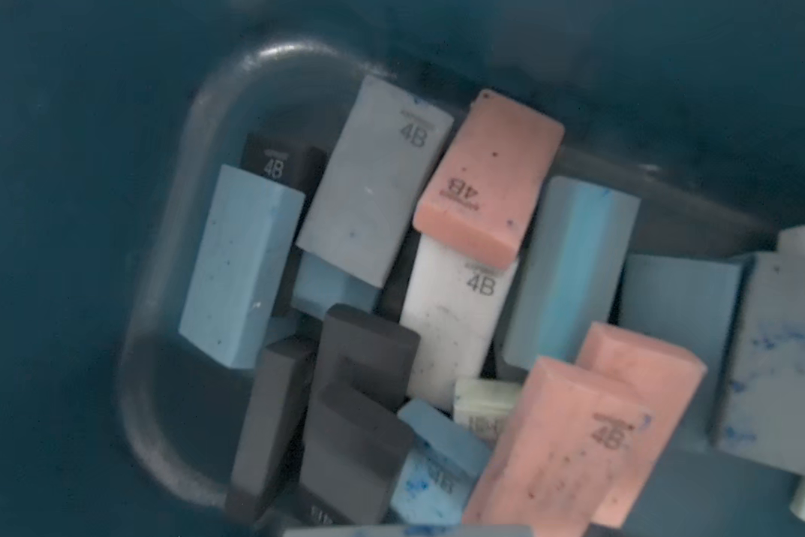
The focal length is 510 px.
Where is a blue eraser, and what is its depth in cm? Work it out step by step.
Location: (253, 215)
Opposite edges: (215, 359), (264, 178)
Size in the image = √((264 − 215)² + (359 − 178)²) = 188 px
Real size ≈ 4.5 cm
Distance from the camera = focal length × real size / size in the image = 510 × 4.5 / 188 = 12.2 cm
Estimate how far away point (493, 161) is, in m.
0.125
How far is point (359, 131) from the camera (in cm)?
12.9
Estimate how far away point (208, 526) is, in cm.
15.2
